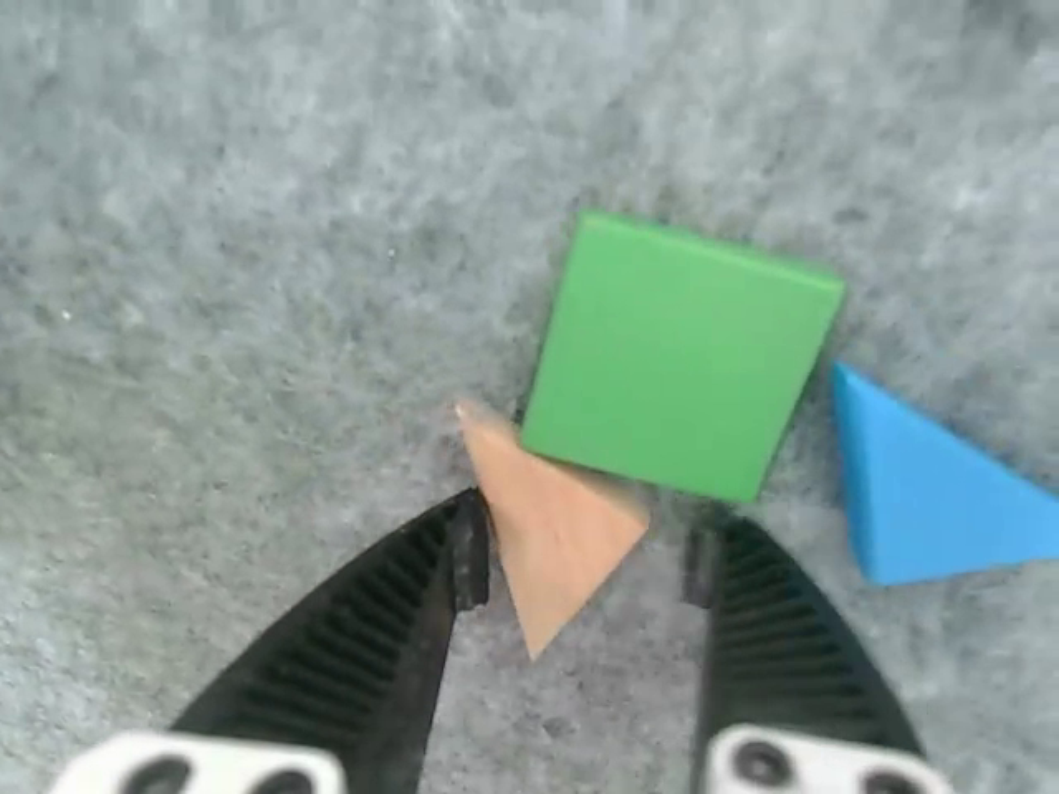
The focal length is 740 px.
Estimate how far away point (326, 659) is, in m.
0.090
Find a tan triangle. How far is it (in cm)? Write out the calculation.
Pixel: (560, 526)
Endpoints: (495, 530), (623, 490)
Size in the image = √((623 − 495)² + (530 − 490)²) = 134 px
True size ≈ 2.1 cm
Depth = focal length × true size / size in the image = 740 × 2.1 / 134 = 11.6 cm
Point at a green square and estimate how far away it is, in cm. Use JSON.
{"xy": [679, 356], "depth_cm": 10.5}
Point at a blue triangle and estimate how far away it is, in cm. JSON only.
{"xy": [919, 488], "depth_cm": 10.8}
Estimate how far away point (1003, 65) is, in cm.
9.1
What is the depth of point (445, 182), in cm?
10.5
